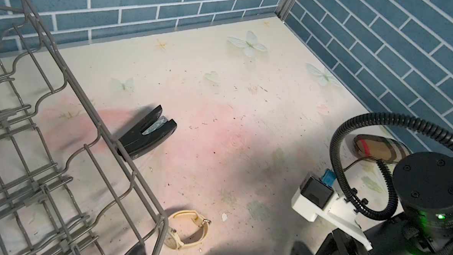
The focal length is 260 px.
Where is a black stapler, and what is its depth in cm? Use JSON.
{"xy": [141, 139], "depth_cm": 39.8}
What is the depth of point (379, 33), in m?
0.718
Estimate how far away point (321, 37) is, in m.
0.846
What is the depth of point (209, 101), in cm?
52.7
